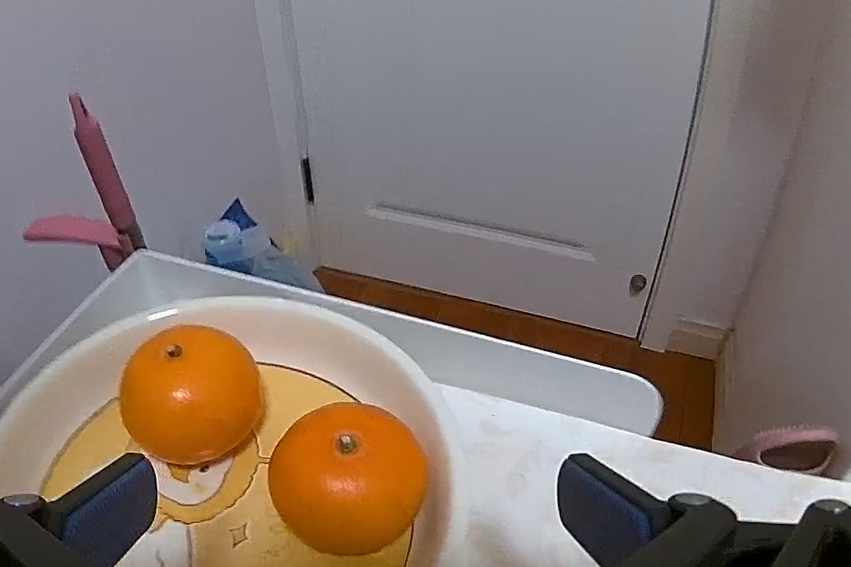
What would you say the width of the small orange fruit at column 345, row 473 is? Round it. Tell me briefly.
Answer: The real width of the small orange fruit at column 345, row 473 is roughly 2 inches.
